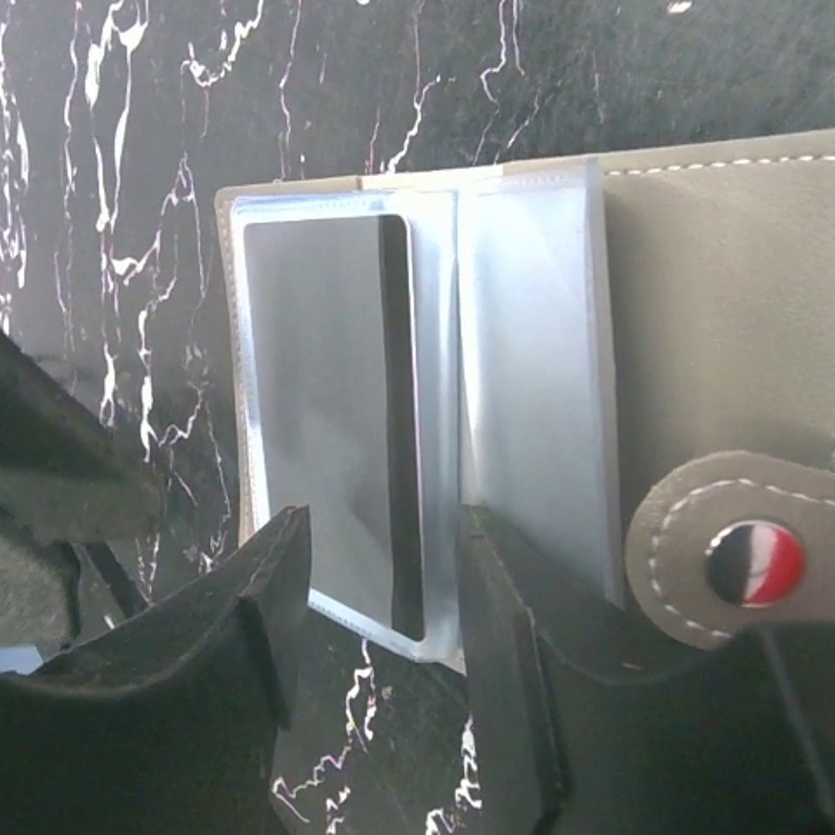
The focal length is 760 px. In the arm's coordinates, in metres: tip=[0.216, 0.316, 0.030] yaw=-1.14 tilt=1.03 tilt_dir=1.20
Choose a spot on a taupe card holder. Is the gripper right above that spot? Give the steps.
Taupe card holder: at (733, 312)
Going straight down, the gripper lands at: (402, 516)
Gap right in the picture: about 0.059 m
Gap up in the picture: about 0.043 m
Picture right, in the arm's axes = (cos(yaw), sin(yaw)) = (cos(-1.14), sin(-1.14)) = (0.418, -0.909)
Picture up, in the arm's axes = (-sin(yaw), cos(yaw)) = (0.909, 0.418)
Move = gap right * picture right + gap up * picture up = 0.059 * (0.418, -0.909) + 0.043 * (0.909, 0.418) = (0.064, -0.036) m
Goal = tip + move = (0.216, 0.316) + (0.064, -0.036) = (0.280, 0.280) m
Length of the move = sqrt(0.064^2 + (-0.036)^2) = 0.073 m
Lined up (within 0.02 m)? 0.073 >= 0.02, so no
